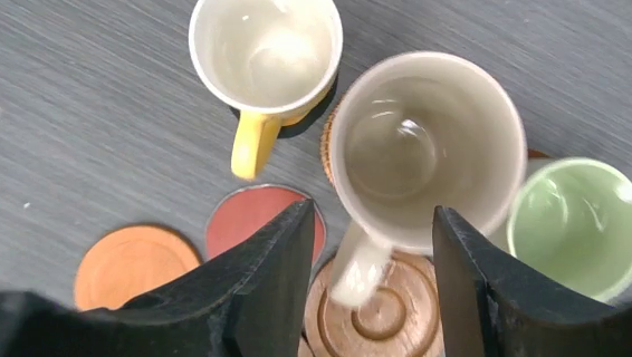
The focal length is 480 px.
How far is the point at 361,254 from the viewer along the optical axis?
0.23 meters

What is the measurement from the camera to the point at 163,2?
1.198 ft

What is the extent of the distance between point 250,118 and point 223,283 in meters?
0.19

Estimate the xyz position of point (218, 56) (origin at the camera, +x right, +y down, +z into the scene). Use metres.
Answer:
(-0.056, -0.072, 0.289)

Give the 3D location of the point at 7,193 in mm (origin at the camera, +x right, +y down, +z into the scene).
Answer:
(-217, 10, 371)

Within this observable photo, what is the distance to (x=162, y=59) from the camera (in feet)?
1.20

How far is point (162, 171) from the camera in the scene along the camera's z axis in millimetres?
369

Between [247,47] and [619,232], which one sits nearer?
[619,232]

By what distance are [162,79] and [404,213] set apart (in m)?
0.20

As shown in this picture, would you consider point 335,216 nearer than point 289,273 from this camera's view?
No

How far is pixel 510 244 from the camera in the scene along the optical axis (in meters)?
0.27

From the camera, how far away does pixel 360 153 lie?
0.35 metres

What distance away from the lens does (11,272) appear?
373 mm

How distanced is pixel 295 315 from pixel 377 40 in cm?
28.3

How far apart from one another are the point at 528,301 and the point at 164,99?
338 millimetres

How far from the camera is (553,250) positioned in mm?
350

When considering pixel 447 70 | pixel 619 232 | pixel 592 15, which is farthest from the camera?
pixel 592 15

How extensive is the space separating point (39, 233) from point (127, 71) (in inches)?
5.16

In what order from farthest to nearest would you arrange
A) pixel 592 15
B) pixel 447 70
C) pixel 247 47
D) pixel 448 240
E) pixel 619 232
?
1. pixel 592 15
2. pixel 247 47
3. pixel 619 232
4. pixel 447 70
5. pixel 448 240

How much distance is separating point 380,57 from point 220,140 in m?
0.14

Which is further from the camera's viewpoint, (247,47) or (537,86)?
(537,86)

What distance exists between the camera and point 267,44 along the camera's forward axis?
0.35m

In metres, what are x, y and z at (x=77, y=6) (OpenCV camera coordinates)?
(-0.170, -0.125, 0.367)
